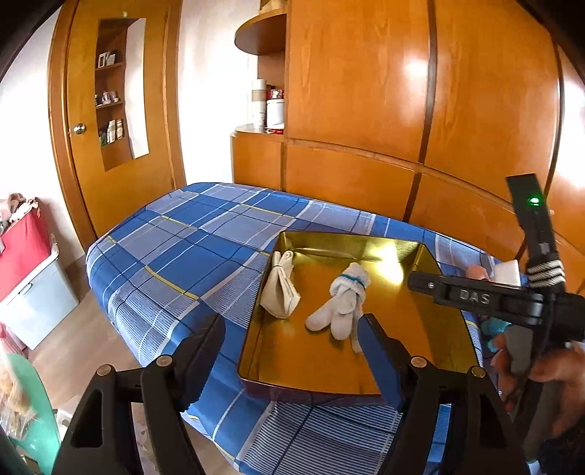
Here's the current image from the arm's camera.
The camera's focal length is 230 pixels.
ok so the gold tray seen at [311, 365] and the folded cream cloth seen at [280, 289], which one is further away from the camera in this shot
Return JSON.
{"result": "folded cream cloth"}
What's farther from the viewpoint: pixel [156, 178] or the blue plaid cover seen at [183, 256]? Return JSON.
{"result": "pixel [156, 178]"}
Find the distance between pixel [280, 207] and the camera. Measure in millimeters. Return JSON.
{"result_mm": 566}
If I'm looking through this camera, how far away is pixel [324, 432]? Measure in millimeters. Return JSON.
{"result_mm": 172}
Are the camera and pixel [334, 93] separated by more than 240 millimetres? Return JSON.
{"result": true}
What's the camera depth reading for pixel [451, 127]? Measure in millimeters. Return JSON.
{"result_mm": 348}
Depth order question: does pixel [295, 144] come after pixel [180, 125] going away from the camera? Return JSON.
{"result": false}
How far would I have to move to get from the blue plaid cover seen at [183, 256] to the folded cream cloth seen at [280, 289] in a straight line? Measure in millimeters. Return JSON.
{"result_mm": 220}
